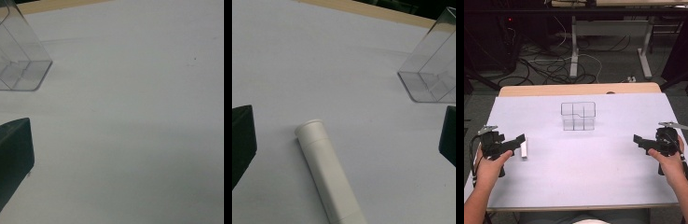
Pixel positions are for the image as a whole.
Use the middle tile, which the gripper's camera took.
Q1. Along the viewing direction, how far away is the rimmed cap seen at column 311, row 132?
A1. Approx. 16.7 cm

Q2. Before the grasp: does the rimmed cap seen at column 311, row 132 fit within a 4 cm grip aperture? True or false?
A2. True

